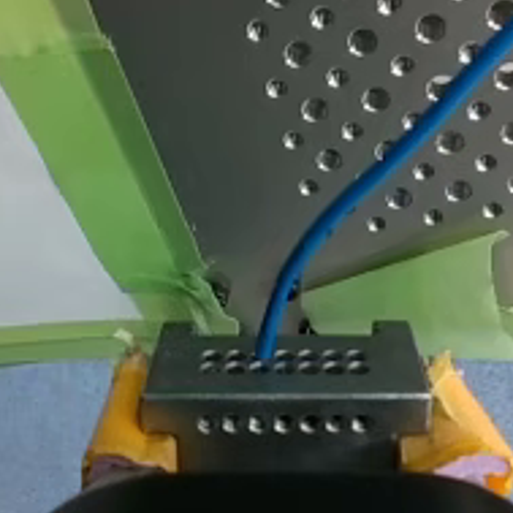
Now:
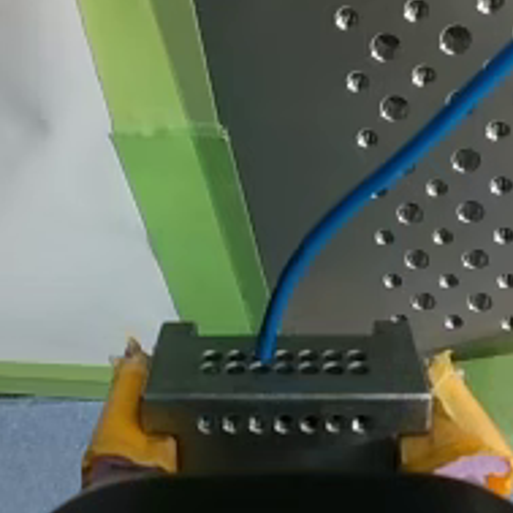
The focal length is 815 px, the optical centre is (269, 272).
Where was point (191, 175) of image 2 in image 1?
[81, 96]
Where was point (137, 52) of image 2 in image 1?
out of view
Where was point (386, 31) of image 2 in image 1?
out of view
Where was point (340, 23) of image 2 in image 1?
out of view
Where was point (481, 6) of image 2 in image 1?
out of view
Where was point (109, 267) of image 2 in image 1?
[16, 212]
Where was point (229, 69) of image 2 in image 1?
out of view
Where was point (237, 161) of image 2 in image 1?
[126, 73]
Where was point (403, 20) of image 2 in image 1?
out of view
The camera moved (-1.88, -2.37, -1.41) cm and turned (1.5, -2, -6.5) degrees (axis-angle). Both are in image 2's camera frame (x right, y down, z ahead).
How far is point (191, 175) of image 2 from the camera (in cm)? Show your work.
In image 1: (81, 96)
Lens distortion: small
Corrected for the turn = (81, 96) rotated by (-1.5, 2, 6.5) degrees = (131, 101)
Parallax in y = 101 - 175 = -74 px
Pixels from centre = 101 - 272 = -171 px
Depth = (focal length * move down - pixels from centre * move ahead) / parallax = (815 * (-2.37) - (-171) * (-1.41)) / (-74) = (-1931.55 - 241.11) / (-74) = -2172.66 / (-74) = 29.4 cm
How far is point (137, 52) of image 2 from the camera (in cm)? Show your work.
In image 1: out of view, so can't triangulate
Estimated depth: about 26.7 cm
